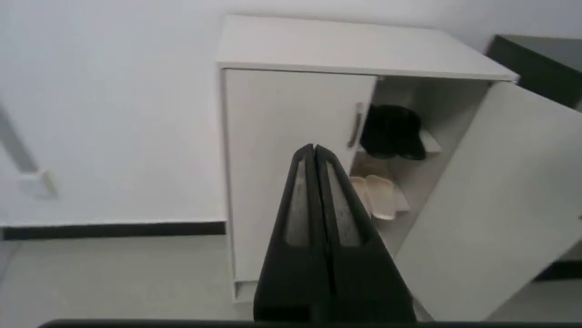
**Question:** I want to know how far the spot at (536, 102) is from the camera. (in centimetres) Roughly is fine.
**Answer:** 43 centimetres.

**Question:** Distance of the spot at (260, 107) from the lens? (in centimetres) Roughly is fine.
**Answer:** 43 centimetres.

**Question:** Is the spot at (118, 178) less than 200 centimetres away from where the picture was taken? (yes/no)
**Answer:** Yes.

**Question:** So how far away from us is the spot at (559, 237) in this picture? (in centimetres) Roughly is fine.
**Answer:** 45 centimetres.

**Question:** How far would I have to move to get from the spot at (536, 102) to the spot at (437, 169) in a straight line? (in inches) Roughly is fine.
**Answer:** 9 inches.

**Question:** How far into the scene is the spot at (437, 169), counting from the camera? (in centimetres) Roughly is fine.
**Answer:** 64 centimetres.

